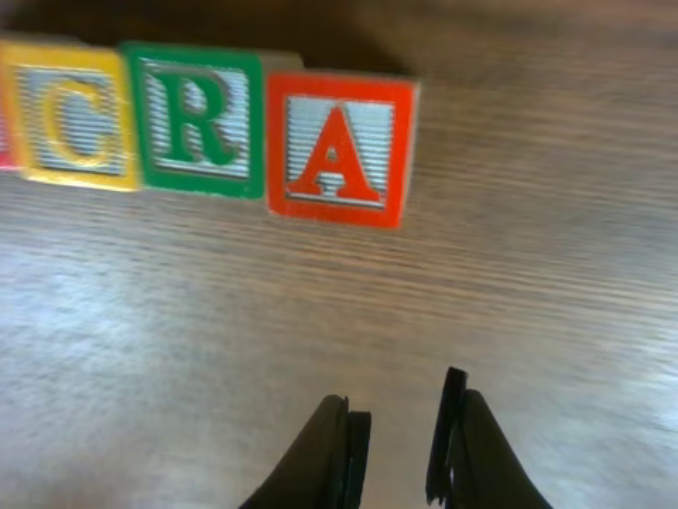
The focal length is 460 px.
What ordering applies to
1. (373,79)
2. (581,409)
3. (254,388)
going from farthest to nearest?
(254,388) → (581,409) → (373,79)

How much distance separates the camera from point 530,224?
126 mm

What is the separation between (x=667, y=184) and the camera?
0.376ft

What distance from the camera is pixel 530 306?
135mm

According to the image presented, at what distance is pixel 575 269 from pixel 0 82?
0.154m

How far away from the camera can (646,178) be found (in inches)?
4.54

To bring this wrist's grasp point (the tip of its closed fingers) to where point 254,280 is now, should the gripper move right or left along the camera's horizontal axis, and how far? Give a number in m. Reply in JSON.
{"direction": "left", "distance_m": 0.034}

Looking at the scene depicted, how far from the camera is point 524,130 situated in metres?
0.117

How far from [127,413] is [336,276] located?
0.355 feet

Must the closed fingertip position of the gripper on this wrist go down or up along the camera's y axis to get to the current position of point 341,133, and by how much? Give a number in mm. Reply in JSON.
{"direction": "up", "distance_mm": 60}

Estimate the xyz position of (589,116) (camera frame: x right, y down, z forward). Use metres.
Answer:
(0.065, -0.035, 0.113)

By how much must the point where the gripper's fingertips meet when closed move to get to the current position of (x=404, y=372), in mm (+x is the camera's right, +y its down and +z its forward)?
(16, 5, 59)

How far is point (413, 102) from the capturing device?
9.4cm

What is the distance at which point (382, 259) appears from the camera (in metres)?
0.140

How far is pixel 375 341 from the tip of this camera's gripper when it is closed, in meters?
0.058

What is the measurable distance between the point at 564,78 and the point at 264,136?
2.98 inches

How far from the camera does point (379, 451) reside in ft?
0.556

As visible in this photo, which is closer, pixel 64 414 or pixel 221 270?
pixel 221 270

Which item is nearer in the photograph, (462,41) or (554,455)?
(462,41)

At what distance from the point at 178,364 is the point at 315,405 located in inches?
2.06

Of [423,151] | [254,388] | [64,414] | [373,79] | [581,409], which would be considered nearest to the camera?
[373,79]

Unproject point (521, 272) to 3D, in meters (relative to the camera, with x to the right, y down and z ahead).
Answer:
(0.054, 0.005, 0.132)

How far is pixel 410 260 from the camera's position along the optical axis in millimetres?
138

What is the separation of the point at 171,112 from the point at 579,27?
3.86 inches

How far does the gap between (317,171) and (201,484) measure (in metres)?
0.155

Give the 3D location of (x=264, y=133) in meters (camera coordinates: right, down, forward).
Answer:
(-0.016, -0.026, 0.101)

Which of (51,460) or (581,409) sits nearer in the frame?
(581,409)
